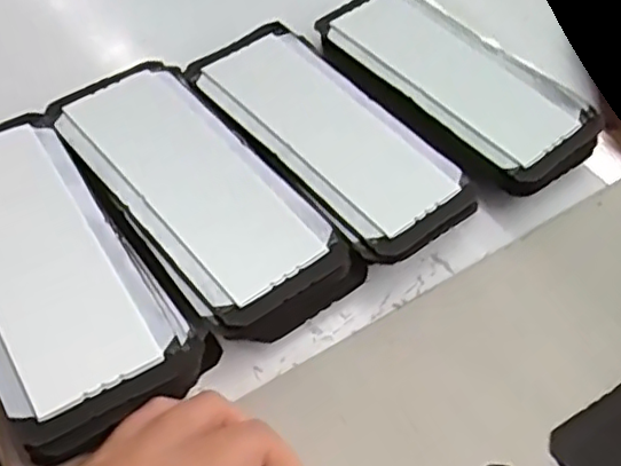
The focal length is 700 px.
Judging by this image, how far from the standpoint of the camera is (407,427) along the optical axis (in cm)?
30.0

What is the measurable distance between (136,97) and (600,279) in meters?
0.254

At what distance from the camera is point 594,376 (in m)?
0.321

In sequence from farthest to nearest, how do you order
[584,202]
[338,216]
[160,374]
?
[584,202] → [338,216] → [160,374]

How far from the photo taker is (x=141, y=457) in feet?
0.803

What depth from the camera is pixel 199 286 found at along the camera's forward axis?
0.305 m

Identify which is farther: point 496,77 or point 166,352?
point 496,77

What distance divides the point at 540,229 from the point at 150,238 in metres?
0.198

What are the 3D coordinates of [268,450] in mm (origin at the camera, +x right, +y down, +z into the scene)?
(-15, 79, 255)

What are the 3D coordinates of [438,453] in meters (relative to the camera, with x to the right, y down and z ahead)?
(0.053, 0.092, 0.296)

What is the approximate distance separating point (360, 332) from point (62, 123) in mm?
181

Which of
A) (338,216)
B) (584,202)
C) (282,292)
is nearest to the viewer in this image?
(282,292)

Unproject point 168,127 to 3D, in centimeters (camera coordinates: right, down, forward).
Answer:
(-7.3, -5.5, 36.1)

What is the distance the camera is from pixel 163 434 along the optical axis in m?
0.254

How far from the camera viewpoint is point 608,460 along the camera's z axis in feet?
0.985

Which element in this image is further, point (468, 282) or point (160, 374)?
point (468, 282)

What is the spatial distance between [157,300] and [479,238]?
0.545 ft

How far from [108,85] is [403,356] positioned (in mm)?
207

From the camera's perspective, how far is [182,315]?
11.82 inches

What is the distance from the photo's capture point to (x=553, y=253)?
0.359 m

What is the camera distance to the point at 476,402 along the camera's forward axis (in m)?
0.311

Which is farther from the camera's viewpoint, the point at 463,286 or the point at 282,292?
the point at 463,286

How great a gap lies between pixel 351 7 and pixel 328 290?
0.197m
